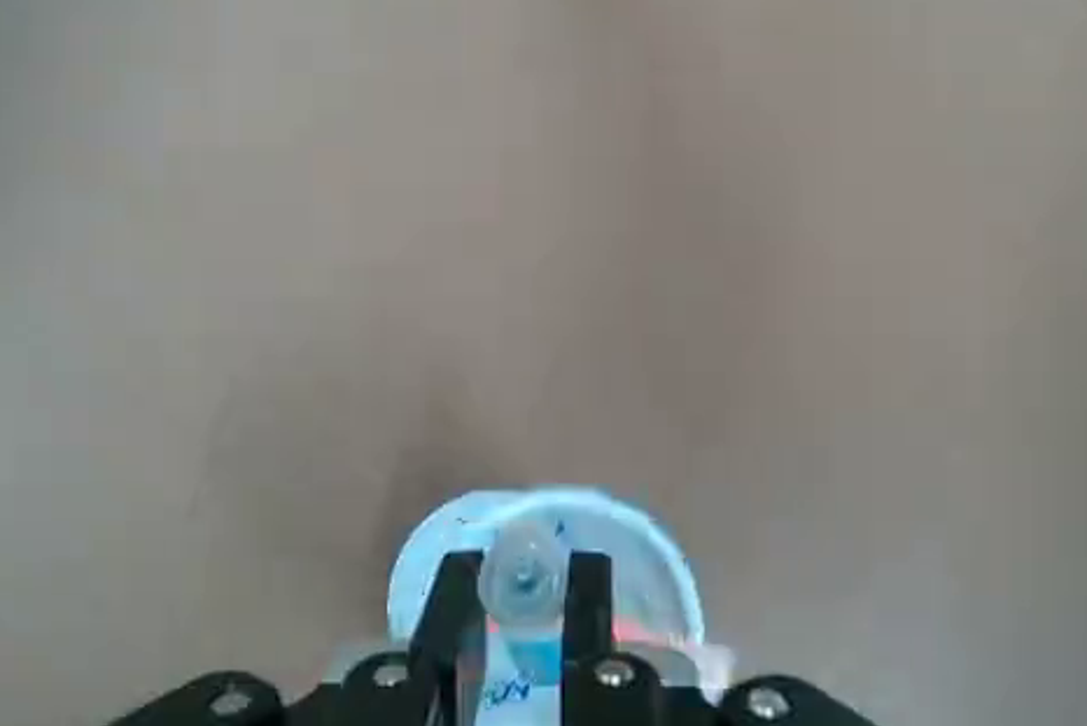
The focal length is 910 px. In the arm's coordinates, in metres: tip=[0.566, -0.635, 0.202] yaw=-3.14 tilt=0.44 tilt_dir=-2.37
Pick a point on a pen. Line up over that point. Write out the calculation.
Pen: pixel (523, 577)
Going straight down, the gripper lands at: (530, 603)
Gap right in the picture: about -0.002 m
Gap up in the picture: about 0.004 m
Picture right, in the arm's axes = (cos(yaw), sin(yaw)) = (cos(-3.14), sin(-3.14)) = (-1.000, -0.002)
Picture up, in the arm's axes = (-sin(yaw), cos(yaw)) = (0.002, -1.000)
Move = gap right * picture right + gap up * picture up = -0.002 * (-1.000, -0.002) + 0.004 * (0.002, -1.000) = (0.002, -0.004) m
New position = tip + move = (0.566, -0.635) + (0.002, -0.004) = (0.568, -0.639) m
Length of the move = sqrt(0.002^2 + (-0.004)^2) = 0.004 m
Lined up before the move (within 0.02 m)? 0.004 < 0.02, so yes
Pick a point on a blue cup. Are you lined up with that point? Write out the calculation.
Blue cup: pixel (658, 591)
Going straight down, the gripper lands at: (530, 603)
Gap right in the picture: about 0.046 m
Gap up in the picture: about -0.007 m
Picture right, in the arm's axes = (cos(yaw), sin(yaw)) = (cos(-3.14), sin(-3.14)) = (-1.000, -0.002)
Picture up, in the arm's axes = (-sin(yaw), cos(yaw)) = (0.002, -1.000)
Move = gap right * picture right + gap up * picture up = 0.046 * (-1.000, -0.002) + (-0.007) * (0.002, -1.000) = (-0.046, 0.007) m
New position = tip + move = (0.566, -0.635) + (-0.046, 0.007) = (0.520, -0.628) m
Length of the move = sqrt((-0.046)^2 + 0.007^2) = 0.047 m
Lined up (within 0.02 m)? 0.047 >= 0.02, so no
